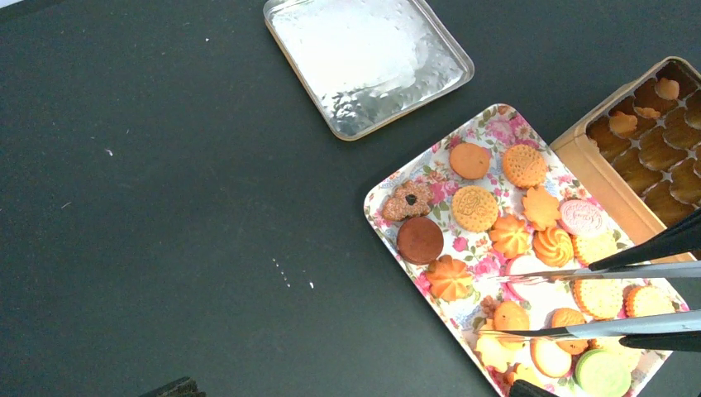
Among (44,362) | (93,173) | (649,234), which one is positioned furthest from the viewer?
(649,234)

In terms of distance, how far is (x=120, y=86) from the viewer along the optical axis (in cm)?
35.6

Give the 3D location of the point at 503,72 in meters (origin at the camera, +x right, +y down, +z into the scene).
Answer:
(0.177, -0.152, 0.424)

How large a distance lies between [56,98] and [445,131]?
0.391m

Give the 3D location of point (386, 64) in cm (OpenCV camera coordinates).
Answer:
(3.7, -15.2, 40.0)

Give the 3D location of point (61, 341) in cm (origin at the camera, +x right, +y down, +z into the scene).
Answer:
(-23.7, 11.4, 28.9)

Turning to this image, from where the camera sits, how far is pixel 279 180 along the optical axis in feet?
1.149

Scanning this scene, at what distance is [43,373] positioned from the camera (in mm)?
281

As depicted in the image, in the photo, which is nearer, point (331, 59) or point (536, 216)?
point (536, 216)

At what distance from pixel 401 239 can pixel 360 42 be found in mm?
229

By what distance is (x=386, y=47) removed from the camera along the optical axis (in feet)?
1.335

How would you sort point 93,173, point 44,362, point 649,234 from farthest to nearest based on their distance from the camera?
point 649,234 > point 93,173 > point 44,362

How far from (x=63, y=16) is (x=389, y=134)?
1.182 feet

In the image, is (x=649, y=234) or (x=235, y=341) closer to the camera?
(x=235, y=341)

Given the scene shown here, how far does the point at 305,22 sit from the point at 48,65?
0.857ft

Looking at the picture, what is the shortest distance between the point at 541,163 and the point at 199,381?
38.6 cm

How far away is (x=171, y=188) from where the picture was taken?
335 millimetres

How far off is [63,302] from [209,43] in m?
0.281

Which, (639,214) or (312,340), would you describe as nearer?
(312,340)

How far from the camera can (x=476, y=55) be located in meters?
0.425

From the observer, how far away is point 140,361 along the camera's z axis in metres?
0.292

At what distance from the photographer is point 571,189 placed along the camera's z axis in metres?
0.382

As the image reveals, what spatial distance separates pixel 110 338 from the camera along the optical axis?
294 mm
